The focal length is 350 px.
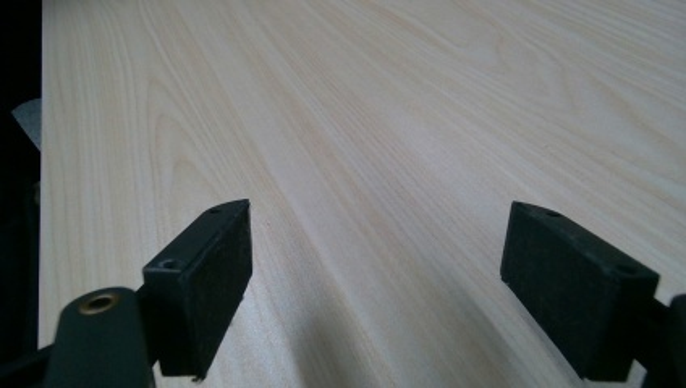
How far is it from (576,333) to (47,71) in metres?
0.332

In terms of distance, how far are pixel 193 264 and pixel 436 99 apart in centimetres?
14.3

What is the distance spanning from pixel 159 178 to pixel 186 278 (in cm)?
12.7

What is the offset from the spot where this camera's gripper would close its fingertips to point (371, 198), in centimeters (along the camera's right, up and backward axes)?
(0.3, 0.5, -3.2)

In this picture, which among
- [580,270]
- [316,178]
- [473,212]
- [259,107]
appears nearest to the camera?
[580,270]

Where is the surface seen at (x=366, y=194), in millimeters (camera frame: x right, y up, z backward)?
(10, 0, -145)

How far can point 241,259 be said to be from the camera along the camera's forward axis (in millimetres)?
86

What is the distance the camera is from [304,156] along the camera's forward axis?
16.3 cm

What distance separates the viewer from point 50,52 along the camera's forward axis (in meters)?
0.264

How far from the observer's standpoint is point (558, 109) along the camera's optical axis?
0.513ft

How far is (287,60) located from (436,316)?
16.7cm

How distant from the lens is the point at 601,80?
0.163 meters

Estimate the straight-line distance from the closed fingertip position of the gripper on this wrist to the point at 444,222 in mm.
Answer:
36

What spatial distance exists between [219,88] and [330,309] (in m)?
0.149

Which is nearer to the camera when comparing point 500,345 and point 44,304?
point 500,345

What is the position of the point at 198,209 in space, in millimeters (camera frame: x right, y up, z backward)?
(-63, -7, -155)

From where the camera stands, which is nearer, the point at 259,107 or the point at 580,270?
the point at 580,270

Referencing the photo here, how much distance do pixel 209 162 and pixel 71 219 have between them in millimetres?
68

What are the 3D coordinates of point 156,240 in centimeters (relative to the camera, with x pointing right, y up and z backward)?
(-7.9, -2.0, -14.8)

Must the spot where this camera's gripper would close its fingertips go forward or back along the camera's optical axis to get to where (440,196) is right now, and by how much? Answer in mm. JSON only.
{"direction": "forward", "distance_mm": 27}

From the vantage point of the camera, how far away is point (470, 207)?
13.5 cm

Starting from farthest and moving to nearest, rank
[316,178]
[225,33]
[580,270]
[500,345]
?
[225,33] > [316,178] > [500,345] > [580,270]

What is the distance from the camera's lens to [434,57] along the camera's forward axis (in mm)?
191

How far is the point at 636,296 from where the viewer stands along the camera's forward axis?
0.202ft

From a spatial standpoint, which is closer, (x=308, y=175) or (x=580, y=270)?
(x=580, y=270)

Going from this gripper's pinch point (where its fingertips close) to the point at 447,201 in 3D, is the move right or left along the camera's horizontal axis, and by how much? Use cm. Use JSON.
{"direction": "right", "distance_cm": 3.2}

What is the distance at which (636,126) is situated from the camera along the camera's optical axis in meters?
0.144
